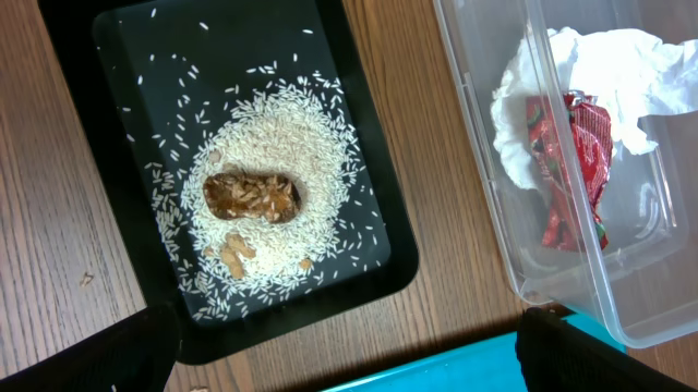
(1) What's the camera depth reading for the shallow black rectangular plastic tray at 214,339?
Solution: It's about 26.6 centimetres away.
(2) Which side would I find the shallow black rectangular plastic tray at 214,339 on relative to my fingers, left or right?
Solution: Left!
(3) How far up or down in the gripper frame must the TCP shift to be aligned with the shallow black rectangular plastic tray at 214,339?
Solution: Jog 14.2 centimetres down.
